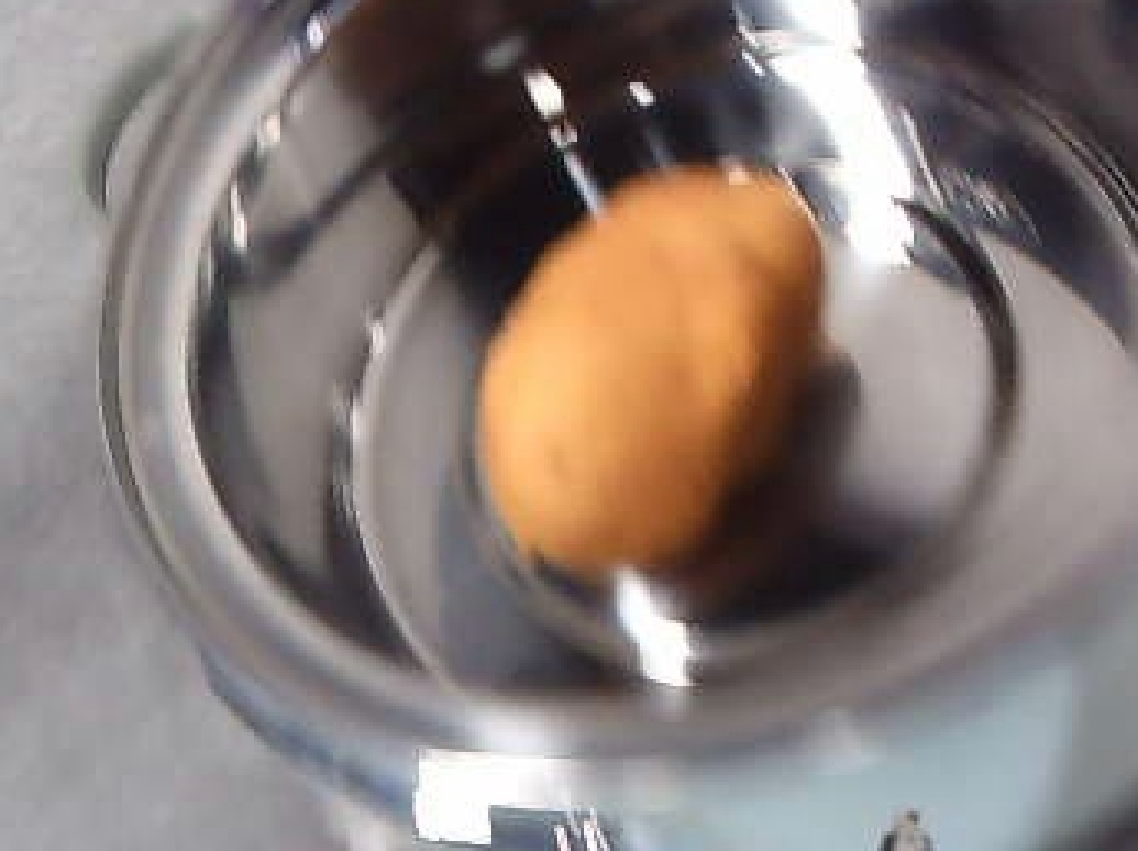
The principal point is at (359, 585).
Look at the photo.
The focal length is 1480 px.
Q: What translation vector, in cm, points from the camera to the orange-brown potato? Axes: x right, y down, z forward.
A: (6.1, -4.9, 31.0)
